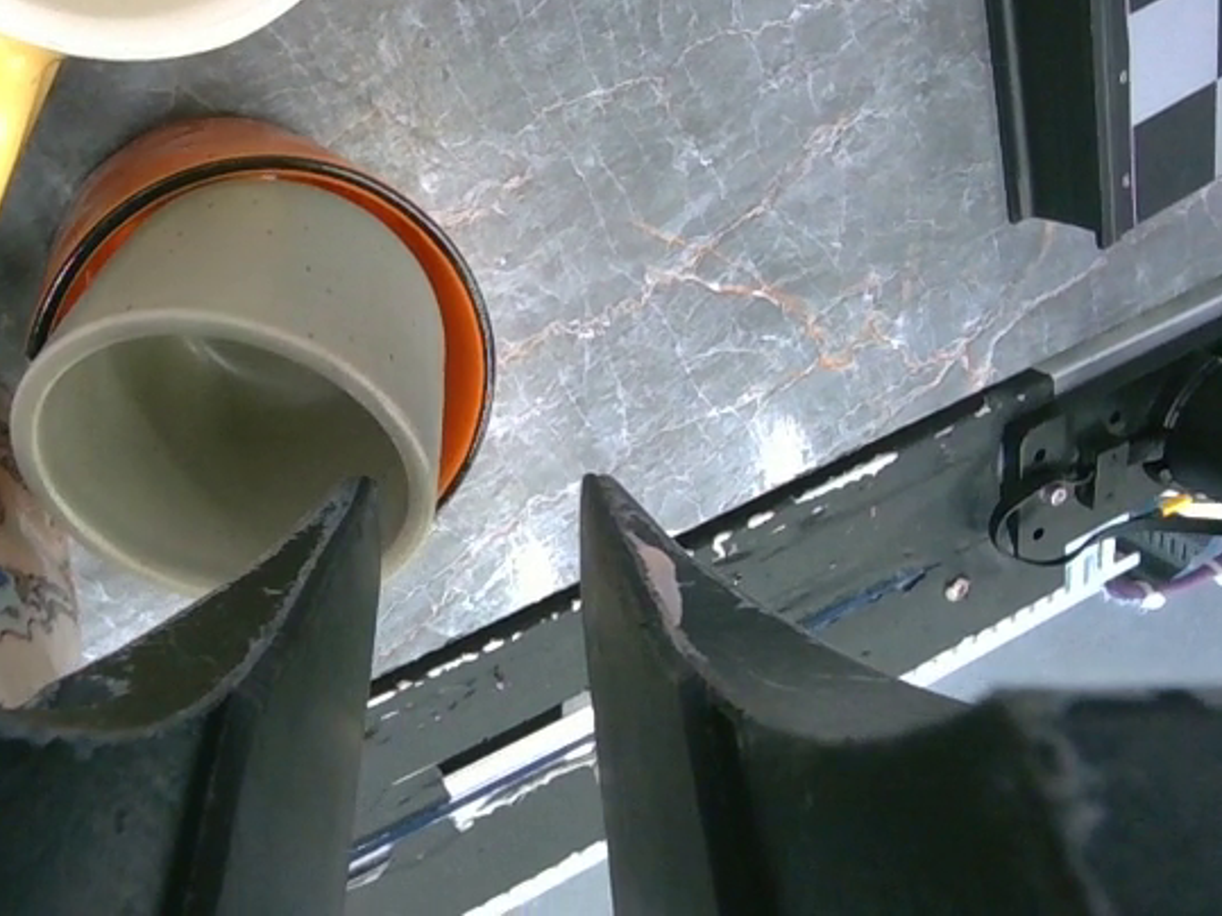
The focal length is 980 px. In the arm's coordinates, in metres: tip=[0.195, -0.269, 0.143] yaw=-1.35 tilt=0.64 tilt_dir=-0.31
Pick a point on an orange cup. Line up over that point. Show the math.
Orange cup: at (202, 150)
Going straight down, the gripper lands at: (464, 483)
Offset right in the image ~ -0.030 m
Offset up in the image ~ 0.047 m
Image right, in the arm's axes = (cos(yaw), sin(yaw)) = (cos(-1.35), sin(-1.35)) = (0.219, -0.976)
Image up, in the arm's axes = (-sin(yaw), cos(yaw)) = (0.976, 0.219)
Move = offset right * image right + offset up * image up = -0.030 * (0.219, -0.976) + 0.047 * (0.976, 0.219) = (0.039, 0.040) m
New position = tip + move = (0.195, -0.269) + (0.039, 0.040) = (0.234, -0.229) m
Length of the move = sqrt(0.039**2 + 0.040**2) = 0.056 m
Already lined up (within 0.02 m)? 0.056 >= 0.02, so no
